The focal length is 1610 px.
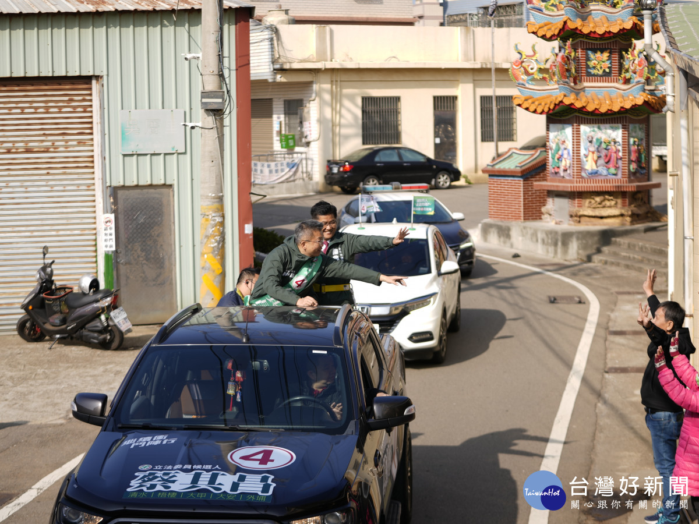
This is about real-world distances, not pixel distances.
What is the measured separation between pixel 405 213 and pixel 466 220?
667 inches

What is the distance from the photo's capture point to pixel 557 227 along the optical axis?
38344mm

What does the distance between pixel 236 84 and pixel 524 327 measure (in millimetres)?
5651

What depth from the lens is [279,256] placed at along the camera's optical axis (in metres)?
12.6

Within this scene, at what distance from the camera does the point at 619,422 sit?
15945 mm

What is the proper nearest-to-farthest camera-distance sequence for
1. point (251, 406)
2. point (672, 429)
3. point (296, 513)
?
point (296, 513), point (251, 406), point (672, 429)

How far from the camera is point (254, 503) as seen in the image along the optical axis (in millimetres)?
7238

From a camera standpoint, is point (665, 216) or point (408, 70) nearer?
point (665, 216)

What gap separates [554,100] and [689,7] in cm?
1583

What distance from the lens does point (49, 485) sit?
12.9 metres

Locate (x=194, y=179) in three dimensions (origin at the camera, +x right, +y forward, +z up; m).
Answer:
(-2.33, 24.20, 1.25)

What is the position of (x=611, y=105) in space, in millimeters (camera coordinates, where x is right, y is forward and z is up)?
(5880, 36094, 3512)

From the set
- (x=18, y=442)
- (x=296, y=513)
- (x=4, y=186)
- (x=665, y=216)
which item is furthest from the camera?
(x=665, y=216)

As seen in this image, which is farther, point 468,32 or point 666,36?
point 468,32

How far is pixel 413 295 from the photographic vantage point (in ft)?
65.8

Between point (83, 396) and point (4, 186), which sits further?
point (4, 186)

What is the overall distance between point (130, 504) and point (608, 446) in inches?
317

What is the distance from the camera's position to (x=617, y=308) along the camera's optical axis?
1041 inches

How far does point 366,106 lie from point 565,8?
2834cm

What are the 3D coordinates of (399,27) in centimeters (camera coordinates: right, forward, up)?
(197, 6359, 930)

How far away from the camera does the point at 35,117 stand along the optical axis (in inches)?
932

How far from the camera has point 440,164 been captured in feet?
199

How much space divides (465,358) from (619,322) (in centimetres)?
436
